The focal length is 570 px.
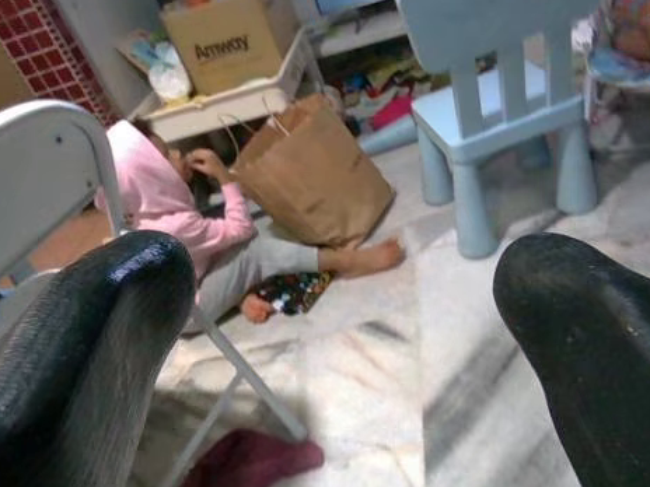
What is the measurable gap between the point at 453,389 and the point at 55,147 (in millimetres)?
734

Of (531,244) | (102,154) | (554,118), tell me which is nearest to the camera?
(531,244)

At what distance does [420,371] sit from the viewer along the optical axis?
41.40 inches

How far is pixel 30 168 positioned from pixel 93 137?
0.090 metres

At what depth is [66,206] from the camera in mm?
700

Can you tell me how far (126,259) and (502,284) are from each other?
0.234 ft

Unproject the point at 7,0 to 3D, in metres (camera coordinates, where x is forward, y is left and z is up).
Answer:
(1.373, 0.783, 0.599)

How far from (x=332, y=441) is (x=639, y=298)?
983 mm

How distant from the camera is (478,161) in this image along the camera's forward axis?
44.96 inches

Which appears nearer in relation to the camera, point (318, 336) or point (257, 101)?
point (318, 336)

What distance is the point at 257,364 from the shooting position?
1.203 metres

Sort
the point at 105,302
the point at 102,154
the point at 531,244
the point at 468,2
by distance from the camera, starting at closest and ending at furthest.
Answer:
the point at 105,302
the point at 531,244
the point at 102,154
the point at 468,2

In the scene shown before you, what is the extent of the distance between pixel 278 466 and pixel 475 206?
627mm

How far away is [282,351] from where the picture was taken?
120.8 cm

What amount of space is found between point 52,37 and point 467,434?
4.319 ft

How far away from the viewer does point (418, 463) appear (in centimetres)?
91.9

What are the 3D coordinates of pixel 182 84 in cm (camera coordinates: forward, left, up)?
(161.0, 40.5, 45.3)

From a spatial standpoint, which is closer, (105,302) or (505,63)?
(105,302)

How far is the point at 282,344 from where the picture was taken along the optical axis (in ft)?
4.012

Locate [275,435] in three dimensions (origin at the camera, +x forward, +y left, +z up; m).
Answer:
(1.041, 0.090, -0.346)

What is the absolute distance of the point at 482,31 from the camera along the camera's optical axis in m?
0.968

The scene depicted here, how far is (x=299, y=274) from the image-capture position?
1.312 meters
